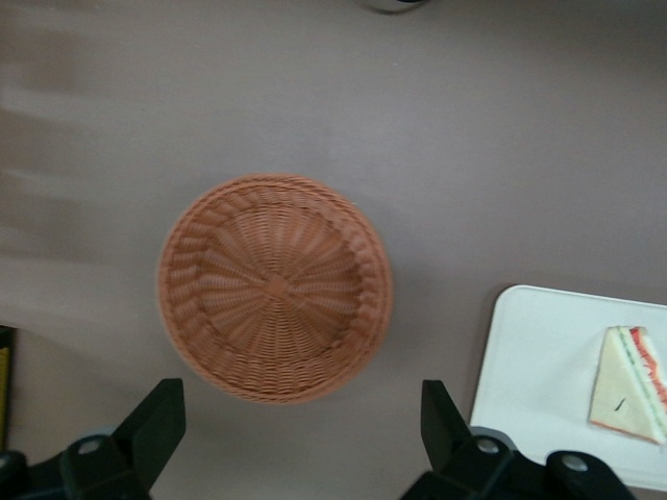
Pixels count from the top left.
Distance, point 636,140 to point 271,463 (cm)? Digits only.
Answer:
66.6
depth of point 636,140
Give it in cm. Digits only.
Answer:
51.5
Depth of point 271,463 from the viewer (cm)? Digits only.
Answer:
59.4
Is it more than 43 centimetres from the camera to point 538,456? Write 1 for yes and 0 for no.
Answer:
1
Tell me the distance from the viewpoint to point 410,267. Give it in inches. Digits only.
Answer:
21.5
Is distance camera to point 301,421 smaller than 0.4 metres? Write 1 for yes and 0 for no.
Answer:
0
